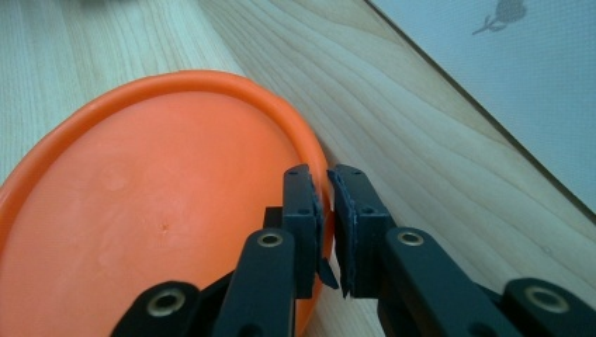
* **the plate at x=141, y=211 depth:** 12.2 centimeters.
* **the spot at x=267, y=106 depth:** 13.8 centimeters.
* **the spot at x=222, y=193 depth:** 12.2 centimeters.
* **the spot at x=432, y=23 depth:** 14.6 centimeters.
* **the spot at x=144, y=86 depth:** 16.1 centimeters.
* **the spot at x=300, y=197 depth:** 8.4 centimeters.
